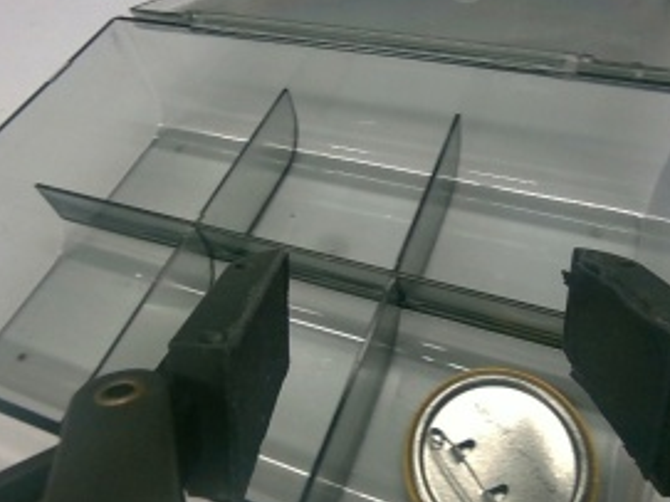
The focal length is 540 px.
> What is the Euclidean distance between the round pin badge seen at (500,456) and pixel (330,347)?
Approximately 5cm.
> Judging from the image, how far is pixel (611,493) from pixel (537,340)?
Approximately 4cm.
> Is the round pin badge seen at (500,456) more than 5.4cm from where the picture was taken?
Yep.
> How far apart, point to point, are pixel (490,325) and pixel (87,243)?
Approximately 14cm.
